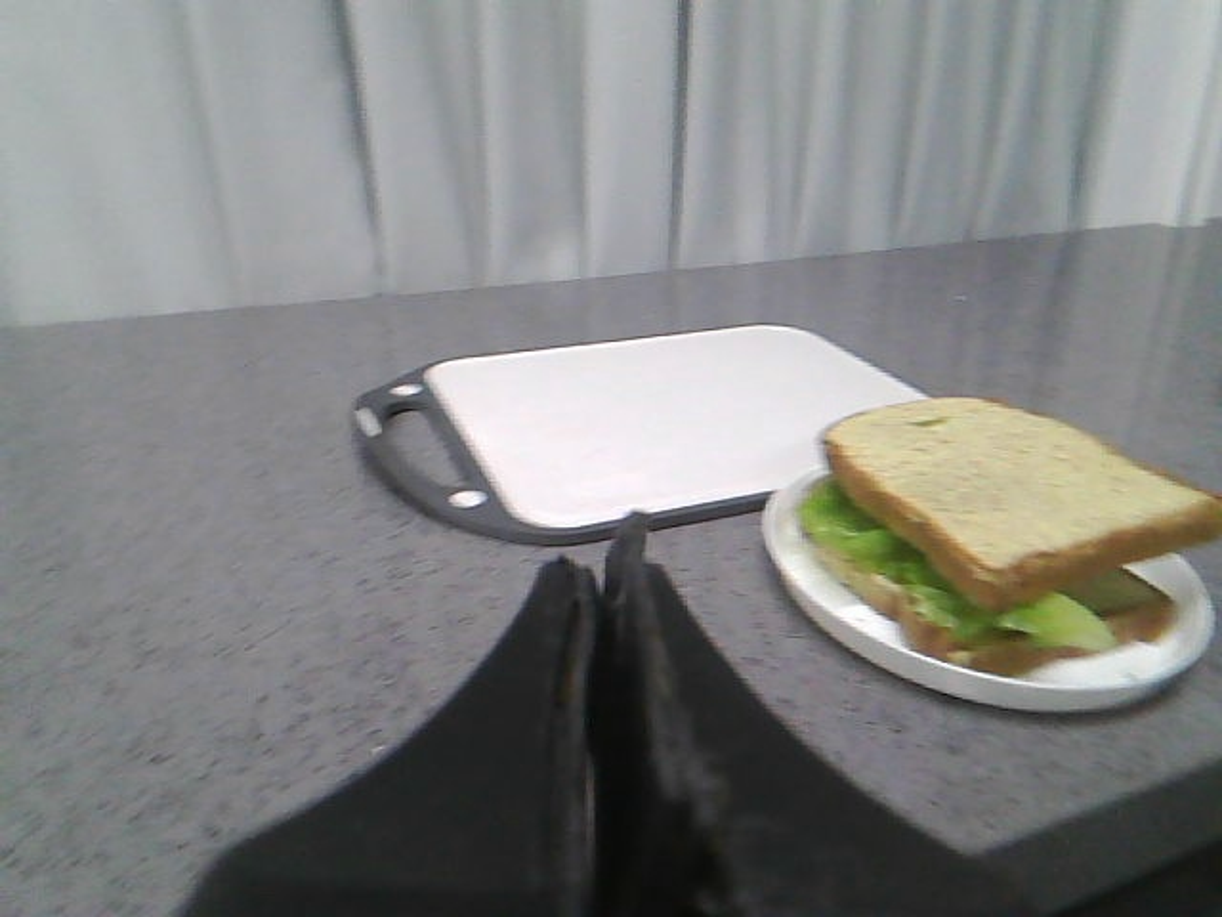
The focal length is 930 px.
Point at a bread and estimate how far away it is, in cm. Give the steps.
Pixel: (1020, 507)
Endpoints: (835, 424), (1124, 563)
Apparent size = √((1124 − 835)² + (563 − 424)²) = 321 px
Actual size ≈ 13.9 cm
Distance from the camera = focal length × actual size ÷ apparent size = 930 × 13.9 ÷ 321 = 40.3 cm
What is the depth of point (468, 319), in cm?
75.3
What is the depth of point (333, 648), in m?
0.38
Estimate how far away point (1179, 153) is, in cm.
112.6
